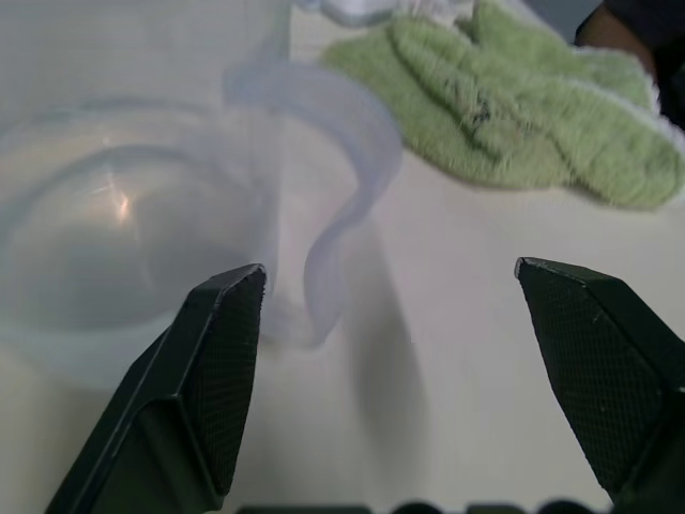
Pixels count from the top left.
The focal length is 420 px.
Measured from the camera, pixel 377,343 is 0.140 m away.
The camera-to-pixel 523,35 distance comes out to 0.251 m.
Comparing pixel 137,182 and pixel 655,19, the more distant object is pixel 655,19.
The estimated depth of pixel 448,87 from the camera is 0.210 m.
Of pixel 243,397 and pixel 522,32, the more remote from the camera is pixel 522,32.
